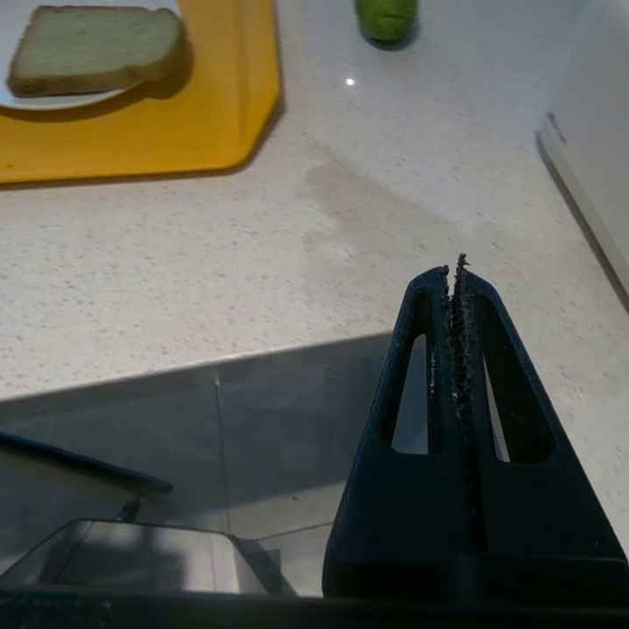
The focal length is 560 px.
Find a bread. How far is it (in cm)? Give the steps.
Pixel: (95, 49)
Edge pixels: (17, 51), (180, 51)
Span in pixels = 180 - 17 = 163 px
Real span ≈ 13.6 cm
Depth = focal length · real span / span in pixels = 560 · 13.6 / 163 = 46.7 cm
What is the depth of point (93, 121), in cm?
47.4
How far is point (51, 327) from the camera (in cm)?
38.5
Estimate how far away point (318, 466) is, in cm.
120.0
